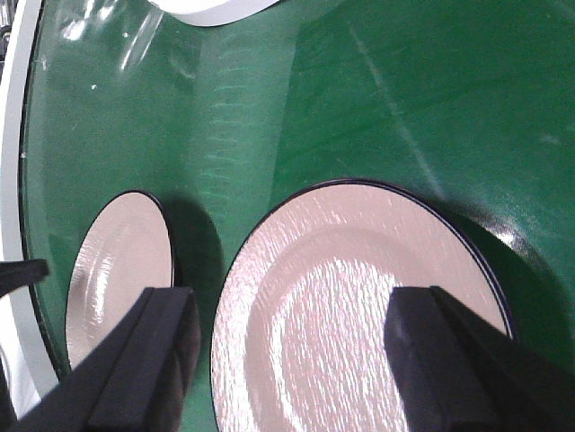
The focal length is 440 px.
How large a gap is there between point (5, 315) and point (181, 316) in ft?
2.232

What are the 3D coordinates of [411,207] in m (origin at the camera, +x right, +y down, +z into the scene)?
(0.072, 0.003, 0.258)

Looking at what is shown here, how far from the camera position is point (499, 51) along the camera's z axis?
28.2 cm

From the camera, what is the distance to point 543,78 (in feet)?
0.857

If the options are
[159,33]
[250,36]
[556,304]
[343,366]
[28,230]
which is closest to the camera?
[556,304]

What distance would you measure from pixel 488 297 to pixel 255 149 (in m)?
0.251

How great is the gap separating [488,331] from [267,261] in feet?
0.836

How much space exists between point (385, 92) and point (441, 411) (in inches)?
11.24

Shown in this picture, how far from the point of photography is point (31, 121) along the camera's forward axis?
870mm

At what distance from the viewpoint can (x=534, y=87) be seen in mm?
264

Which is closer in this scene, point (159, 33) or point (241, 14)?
point (241, 14)

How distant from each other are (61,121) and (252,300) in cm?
61.2

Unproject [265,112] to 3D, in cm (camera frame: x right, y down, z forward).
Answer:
(-2.0, -8.4, 41.6)

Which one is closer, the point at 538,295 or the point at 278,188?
the point at 538,295

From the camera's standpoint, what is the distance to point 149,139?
550 mm

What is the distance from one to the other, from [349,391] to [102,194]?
0.454m

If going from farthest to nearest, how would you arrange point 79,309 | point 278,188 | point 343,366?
point 79,309 > point 278,188 > point 343,366

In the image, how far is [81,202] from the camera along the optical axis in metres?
0.656

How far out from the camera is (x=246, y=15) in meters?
0.455

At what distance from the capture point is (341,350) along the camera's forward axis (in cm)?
29.6

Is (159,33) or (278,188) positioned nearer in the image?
(278,188)

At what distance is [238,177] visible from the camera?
0.423m

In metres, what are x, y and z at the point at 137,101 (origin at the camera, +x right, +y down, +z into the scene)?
(-0.201, -0.136, 0.600)
